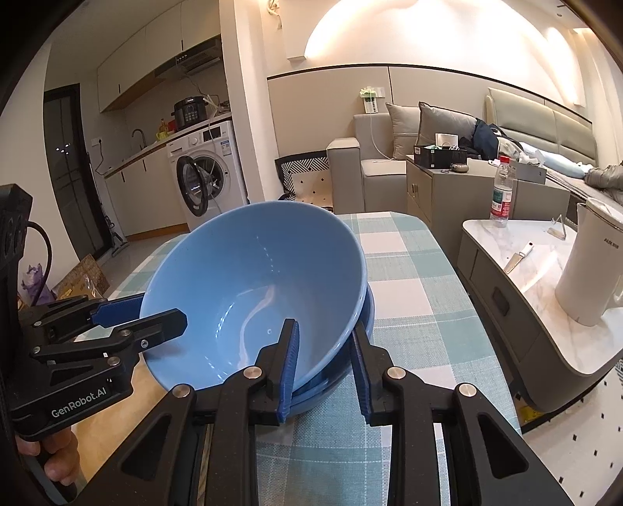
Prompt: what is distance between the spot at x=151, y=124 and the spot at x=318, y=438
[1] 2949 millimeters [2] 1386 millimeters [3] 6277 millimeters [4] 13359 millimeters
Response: [1] 2949 millimeters

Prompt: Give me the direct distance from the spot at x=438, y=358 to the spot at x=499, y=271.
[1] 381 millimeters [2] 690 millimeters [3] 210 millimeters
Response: [1] 381 millimeters

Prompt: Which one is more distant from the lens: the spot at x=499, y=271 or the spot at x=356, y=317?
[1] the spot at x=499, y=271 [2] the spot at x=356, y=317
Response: [1] the spot at x=499, y=271

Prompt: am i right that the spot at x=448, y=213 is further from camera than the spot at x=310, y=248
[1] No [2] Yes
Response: [2] Yes

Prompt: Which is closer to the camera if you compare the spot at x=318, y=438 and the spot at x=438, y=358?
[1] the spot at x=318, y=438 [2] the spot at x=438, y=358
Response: [1] the spot at x=318, y=438

